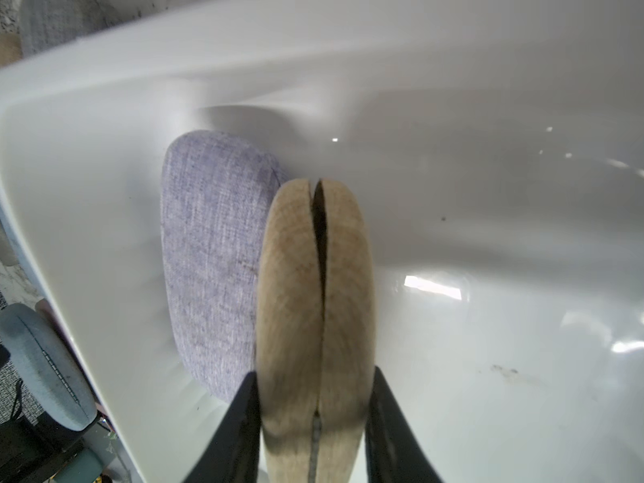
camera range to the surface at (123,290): 13.3 centimeters
